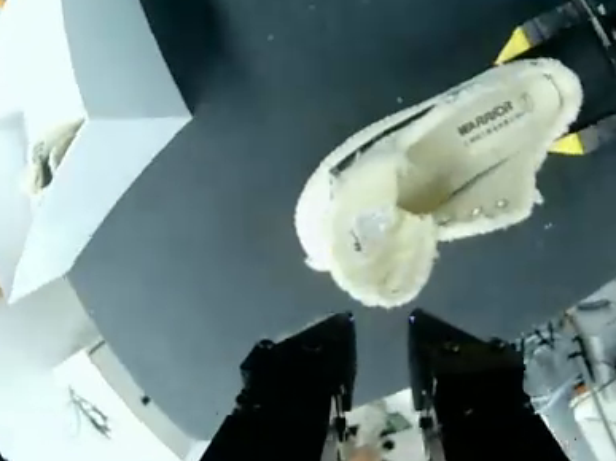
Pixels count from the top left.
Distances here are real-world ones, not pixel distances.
Q: Could you work out the distance between the point at (532, 77) and the point at (570, 348)?
A: approx 983 mm
Q: Depth reading at the point at (610, 290)?
A: The camera is 729 mm from the point at (610, 290).
Q: The point at (532, 77) is how far from the camera?
A: 201 mm.
Q: I'd like the distance from the camera to the point at (234, 159).
A: 322 mm, roughly.
Q: How far away from the viewer does the point at (199, 226) sit?
A: 355 mm.
Q: Depth of the point at (570, 348) minus depth of the point at (187, 331)?
A: My estimate is 355 mm.
Q: Let me know the depth of the point at (545, 8).
A: The depth is 200 mm.
